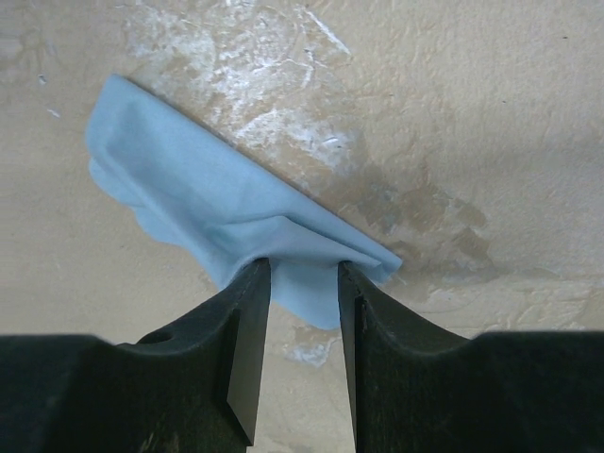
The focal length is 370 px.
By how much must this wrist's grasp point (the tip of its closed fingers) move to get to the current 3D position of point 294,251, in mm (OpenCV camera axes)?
(-4, -7, 7)

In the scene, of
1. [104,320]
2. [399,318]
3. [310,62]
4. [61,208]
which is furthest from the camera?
[104,320]

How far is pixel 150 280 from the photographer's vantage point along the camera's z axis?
0.184 meters

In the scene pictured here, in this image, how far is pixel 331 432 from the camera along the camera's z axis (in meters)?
0.199

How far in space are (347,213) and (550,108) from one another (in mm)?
79

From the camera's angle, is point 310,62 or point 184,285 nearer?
point 310,62

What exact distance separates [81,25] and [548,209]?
192 mm

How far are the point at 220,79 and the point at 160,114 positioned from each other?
0.029 metres

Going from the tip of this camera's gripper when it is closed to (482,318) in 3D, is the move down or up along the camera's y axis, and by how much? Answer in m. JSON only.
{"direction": "down", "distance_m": 0.021}

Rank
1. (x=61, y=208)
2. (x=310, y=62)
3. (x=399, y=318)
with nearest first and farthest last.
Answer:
1. (x=399, y=318)
2. (x=310, y=62)
3. (x=61, y=208)

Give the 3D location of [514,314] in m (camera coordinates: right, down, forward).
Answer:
(0.086, 0.035, 0.153)

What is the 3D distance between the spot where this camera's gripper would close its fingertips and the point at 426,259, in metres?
0.050

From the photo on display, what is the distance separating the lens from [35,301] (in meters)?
0.205

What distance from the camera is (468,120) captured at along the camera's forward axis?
0.130 m

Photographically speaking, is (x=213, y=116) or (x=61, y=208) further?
(x=61, y=208)

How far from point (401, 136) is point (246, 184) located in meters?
0.064

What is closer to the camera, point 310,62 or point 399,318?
point 399,318

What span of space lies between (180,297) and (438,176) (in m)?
0.133

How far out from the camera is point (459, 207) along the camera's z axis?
14.2 cm

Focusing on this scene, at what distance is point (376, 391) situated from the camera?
0.069 metres

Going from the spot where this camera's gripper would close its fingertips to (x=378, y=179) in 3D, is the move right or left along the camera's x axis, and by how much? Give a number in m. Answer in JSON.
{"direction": "right", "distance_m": 0.028}

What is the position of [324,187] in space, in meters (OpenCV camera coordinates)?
(0.006, -0.018, 0.149)

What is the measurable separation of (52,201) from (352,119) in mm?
148

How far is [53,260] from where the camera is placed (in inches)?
7.54

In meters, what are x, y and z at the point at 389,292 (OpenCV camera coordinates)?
(0.035, 0.026, 0.161)

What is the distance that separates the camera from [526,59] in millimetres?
120

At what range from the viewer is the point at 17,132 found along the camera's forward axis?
0.547 ft
